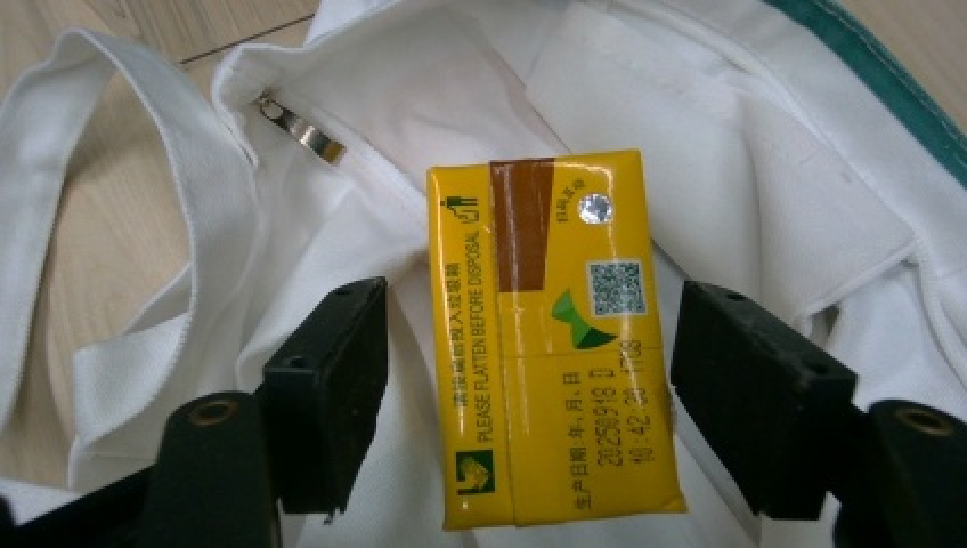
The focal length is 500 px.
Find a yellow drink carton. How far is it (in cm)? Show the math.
Location: (553, 343)
Endpoints: (435, 350), (660, 331)
Size in pixels = √((660 - 435)² + (350 - 331)²) = 226 px
Physical size ≈ 3.9 cm
Depth = focal length × physical size / size in pixels = 500 × 3.9 / 226 = 8.6 cm
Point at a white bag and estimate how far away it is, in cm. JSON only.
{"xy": [742, 172], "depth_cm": 17.4}
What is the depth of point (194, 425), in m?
0.061
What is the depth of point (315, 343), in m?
0.074
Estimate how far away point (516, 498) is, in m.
0.081
